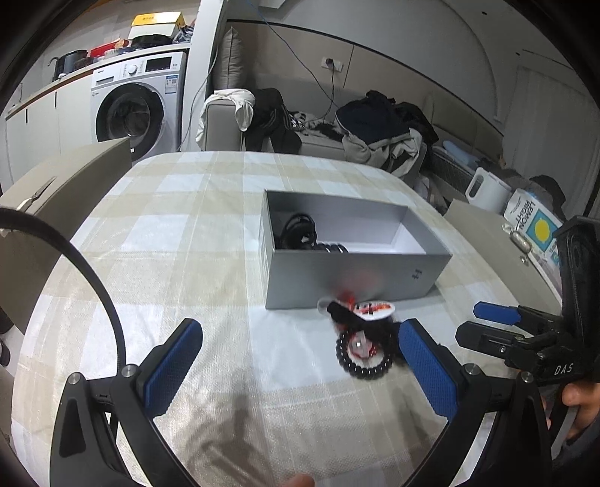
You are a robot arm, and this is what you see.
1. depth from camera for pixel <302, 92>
approx. 132.1 cm
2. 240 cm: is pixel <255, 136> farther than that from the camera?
no
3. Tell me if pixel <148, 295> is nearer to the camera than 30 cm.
yes
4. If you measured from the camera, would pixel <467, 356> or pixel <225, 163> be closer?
pixel <467, 356>
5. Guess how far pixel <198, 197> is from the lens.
approx. 31.0 cm
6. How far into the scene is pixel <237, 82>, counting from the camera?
approx. 102.8 cm
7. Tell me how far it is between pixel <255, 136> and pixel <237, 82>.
approx. 47.9 cm
